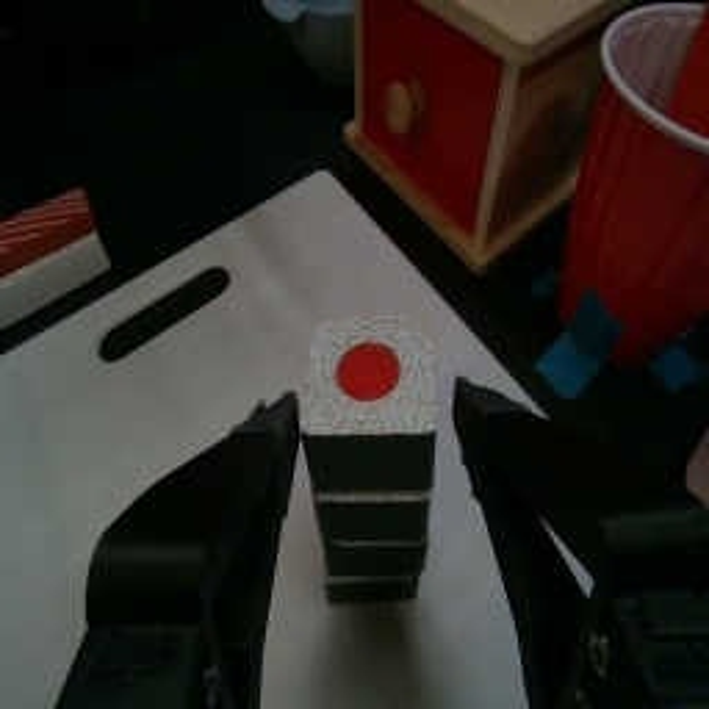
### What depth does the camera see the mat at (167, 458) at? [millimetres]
About 233 mm.

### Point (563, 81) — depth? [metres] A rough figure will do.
About 0.25 m.

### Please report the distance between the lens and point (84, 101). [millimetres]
About 431 mm.

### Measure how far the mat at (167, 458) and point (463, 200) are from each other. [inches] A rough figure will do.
About 9 in.

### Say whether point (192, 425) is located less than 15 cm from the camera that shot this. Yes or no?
No.

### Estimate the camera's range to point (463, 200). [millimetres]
About 289 mm.

